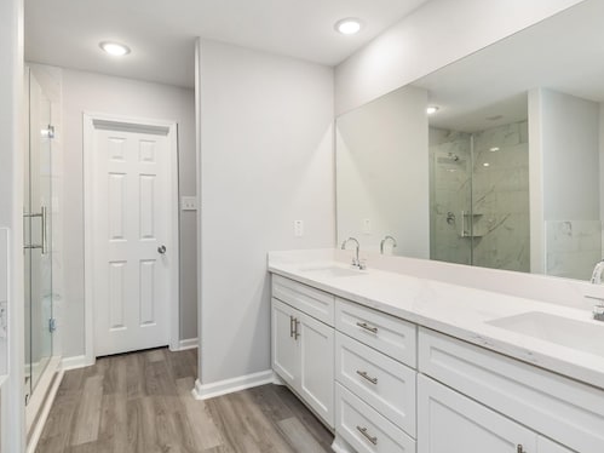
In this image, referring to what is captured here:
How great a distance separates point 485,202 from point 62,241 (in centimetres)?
295

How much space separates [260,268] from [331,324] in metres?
0.84

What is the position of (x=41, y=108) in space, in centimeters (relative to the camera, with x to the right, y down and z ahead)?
(-175, -80, 239)

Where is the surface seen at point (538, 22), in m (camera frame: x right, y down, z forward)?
(0.98, -0.84, 1.46)

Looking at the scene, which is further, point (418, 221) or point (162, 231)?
point (162, 231)

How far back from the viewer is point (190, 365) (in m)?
2.85

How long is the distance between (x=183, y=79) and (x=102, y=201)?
123 cm

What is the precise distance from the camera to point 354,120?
8.57 feet

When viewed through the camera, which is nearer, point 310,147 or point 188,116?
point 310,147

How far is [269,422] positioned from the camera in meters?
2.06

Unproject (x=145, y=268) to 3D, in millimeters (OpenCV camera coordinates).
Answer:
(-1359, 361, 3125)

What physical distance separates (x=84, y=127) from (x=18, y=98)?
61.6 inches

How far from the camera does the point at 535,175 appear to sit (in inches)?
61.5

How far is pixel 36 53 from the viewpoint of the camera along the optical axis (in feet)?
8.18

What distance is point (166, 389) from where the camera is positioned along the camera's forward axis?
2.45 metres

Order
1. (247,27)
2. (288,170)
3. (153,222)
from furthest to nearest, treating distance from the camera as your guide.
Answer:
(153,222) → (288,170) → (247,27)

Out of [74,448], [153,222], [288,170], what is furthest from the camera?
[153,222]

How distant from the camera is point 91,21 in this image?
6.89 ft

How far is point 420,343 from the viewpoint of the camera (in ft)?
4.30

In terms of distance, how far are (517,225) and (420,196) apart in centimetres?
62

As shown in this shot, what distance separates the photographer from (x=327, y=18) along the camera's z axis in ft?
6.94

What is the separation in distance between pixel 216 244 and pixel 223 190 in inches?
14.1

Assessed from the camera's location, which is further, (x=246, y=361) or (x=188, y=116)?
(x=188, y=116)
